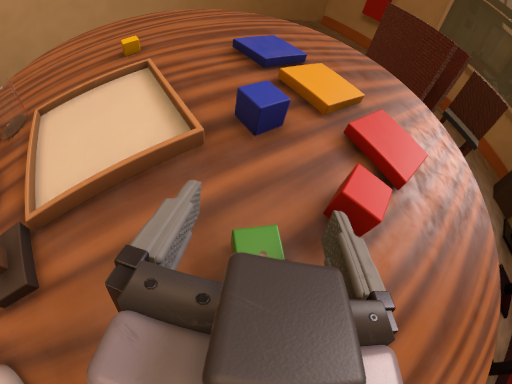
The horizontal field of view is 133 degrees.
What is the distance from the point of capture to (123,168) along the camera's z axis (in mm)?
179

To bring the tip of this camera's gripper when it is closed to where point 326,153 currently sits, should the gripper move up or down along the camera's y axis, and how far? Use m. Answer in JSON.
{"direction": "up", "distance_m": 0.060}

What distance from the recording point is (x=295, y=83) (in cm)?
29.3

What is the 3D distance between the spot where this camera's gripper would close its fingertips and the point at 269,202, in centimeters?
4.7

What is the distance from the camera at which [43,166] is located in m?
0.173

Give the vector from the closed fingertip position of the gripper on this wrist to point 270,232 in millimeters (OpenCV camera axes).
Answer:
(4, 14, -2)

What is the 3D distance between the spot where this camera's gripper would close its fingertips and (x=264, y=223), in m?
0.037

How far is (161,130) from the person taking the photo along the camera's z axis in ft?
0.725

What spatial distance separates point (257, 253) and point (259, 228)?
1.9cm

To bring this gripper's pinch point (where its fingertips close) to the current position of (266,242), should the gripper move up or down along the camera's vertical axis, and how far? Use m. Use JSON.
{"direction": "down", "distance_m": 0.021}

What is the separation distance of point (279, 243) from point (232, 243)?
34 mm

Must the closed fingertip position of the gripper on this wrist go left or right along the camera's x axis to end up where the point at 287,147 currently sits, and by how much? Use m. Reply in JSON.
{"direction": "right", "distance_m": 0.029}

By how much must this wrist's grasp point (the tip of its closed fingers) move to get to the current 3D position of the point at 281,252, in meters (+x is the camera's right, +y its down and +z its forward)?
(0.011, 0.027, -0.008)

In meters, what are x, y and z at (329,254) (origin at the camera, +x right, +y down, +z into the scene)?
(0.050, 0.042, 0.140)

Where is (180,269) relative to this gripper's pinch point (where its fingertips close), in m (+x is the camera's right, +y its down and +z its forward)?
(-0.066, 0.046, 0.002)

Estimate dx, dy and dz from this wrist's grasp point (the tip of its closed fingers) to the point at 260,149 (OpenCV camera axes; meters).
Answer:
(-0.002, -0.061, 0.079)

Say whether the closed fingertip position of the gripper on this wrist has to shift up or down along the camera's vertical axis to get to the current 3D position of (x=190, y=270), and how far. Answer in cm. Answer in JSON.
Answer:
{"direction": "down", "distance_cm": 4.7}

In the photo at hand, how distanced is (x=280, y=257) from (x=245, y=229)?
0.103 feet

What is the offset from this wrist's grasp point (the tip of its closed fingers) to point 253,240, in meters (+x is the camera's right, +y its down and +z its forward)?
(-0.008, 0.019, -0.007)

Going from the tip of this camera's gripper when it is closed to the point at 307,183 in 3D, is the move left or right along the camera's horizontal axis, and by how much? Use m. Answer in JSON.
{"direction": "right", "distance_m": 0.046}
